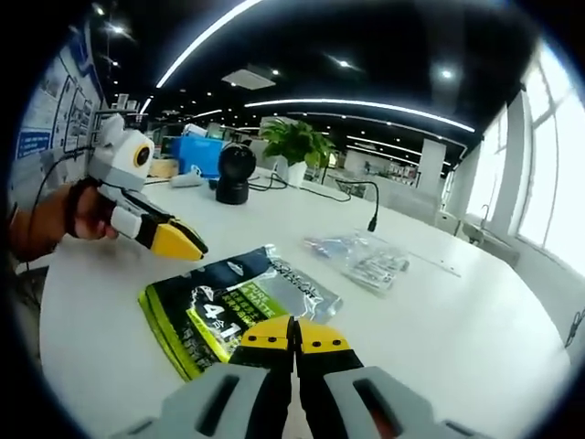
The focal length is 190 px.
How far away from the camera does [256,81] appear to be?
3.267 meters

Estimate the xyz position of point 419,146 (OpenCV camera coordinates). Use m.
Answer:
(3.316, -2.244, 4.468)

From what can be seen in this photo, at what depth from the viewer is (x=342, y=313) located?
17.7 cm

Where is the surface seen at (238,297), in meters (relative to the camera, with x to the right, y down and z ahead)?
(-0.055, 0.062, 0.151)

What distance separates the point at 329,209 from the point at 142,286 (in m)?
0.520

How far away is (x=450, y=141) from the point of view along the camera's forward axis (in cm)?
345.6

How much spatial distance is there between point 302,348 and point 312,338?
1.0 cm

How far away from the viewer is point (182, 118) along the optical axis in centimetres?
526.5

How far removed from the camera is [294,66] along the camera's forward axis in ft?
8.954

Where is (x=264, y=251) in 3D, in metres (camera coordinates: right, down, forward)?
(-0.045, 0.032, 0.227)

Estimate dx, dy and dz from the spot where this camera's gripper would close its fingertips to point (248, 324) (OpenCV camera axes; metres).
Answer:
(-0.053, 0.019, 0.001)

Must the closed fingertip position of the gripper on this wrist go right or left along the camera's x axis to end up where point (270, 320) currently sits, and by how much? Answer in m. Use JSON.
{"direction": "left", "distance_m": 0.030}

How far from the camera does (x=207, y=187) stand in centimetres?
52.8

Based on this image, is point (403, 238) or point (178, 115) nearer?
point (403, 238)

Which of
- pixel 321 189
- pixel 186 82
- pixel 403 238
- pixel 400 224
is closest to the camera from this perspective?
pixel 403 238

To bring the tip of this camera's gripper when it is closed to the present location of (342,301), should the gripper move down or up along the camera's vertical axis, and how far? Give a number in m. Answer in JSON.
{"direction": "down", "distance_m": 0.026}

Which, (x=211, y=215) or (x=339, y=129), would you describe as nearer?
(x=211, y=215)

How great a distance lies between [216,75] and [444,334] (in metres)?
5.230

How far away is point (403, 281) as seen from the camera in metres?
0.259

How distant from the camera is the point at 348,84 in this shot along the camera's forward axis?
298.9 centimetres

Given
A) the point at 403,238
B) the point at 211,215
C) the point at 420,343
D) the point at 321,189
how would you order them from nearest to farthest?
the point at 420,343 → the point at 211,215 → the point at 403,238 → the point at 321,189

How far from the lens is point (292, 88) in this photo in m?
3.671

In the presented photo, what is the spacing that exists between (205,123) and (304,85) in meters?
4.079

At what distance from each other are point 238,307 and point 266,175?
38.34 inches

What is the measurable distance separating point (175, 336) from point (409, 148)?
19.348ft

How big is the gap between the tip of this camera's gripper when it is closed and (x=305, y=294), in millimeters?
60

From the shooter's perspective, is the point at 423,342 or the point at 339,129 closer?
the point at 423,342
